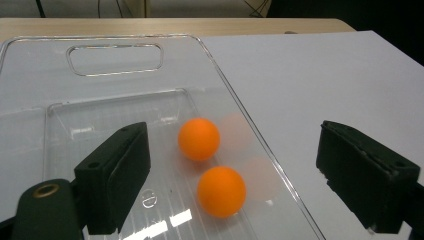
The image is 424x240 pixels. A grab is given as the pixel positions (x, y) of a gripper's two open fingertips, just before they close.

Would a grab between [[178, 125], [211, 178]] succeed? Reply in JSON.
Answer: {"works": false, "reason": "blocked"}

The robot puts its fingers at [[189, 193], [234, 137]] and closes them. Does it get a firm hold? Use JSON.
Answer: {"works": false, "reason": "slips"}

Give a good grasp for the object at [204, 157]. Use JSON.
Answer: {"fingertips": [[165, 139], [224, 157]]}

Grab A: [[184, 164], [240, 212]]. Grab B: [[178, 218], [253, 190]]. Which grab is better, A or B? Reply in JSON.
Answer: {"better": "B", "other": "blocked"}

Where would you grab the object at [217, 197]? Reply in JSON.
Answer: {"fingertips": [[188, 176], [246, 221]]}

